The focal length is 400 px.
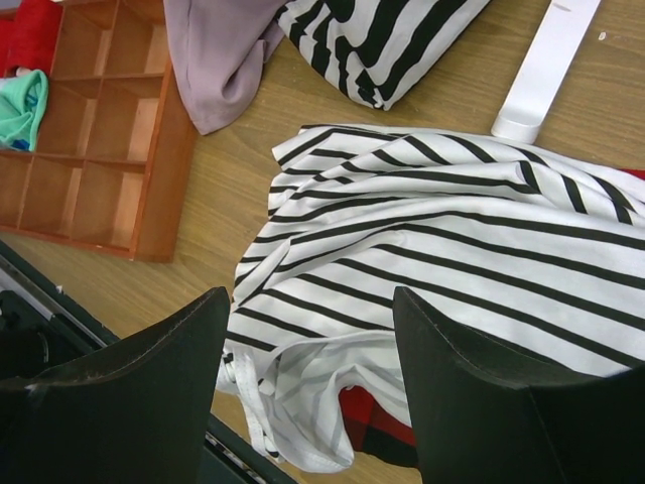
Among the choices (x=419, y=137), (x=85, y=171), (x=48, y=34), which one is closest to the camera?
(x=419, y=137)

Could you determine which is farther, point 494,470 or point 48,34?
point 48,34

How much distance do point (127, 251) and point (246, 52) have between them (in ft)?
0.687

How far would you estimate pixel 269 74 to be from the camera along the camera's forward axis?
375mm

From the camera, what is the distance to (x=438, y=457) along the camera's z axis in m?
0.090

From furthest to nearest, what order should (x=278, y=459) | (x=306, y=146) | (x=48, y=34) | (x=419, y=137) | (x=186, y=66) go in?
(x=48, y=34), (x=186, y=66), (x=306, y=146), (x=278, y=459), (x=419, y=137)

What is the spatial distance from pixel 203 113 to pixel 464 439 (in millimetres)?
368

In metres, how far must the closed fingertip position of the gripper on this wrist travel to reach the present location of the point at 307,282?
0.121

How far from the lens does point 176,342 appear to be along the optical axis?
0.098 meters

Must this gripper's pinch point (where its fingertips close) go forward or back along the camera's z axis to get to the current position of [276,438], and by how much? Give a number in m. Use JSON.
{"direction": "forward", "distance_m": 0.073}

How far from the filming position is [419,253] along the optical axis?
256mm

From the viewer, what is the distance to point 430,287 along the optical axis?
24.8 centimetres

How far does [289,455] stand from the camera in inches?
8.77

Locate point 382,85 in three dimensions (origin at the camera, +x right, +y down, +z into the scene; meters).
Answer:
(0.039, -0.108, 0.267)

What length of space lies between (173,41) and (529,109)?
30.4cm

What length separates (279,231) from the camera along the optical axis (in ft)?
0.995

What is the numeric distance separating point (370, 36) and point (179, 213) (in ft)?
0.839

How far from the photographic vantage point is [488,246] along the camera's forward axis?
0.752 ft

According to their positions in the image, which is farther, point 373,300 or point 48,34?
point 48,34

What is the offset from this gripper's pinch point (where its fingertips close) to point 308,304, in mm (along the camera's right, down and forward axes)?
(-5, 21, 119)

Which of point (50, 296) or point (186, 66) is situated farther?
point (50, 296)

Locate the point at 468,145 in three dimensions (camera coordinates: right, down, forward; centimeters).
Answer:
(8.6, -6.0, 23.8)

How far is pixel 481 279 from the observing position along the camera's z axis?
0.779 feet

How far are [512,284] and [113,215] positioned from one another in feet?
1.295

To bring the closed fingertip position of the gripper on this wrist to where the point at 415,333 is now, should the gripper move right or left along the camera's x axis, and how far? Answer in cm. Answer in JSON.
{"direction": "right", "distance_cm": 3.1}

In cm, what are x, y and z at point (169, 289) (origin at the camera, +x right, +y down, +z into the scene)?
(-15.5, 4.6, 39.4)

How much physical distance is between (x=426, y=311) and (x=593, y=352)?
0.136 metres
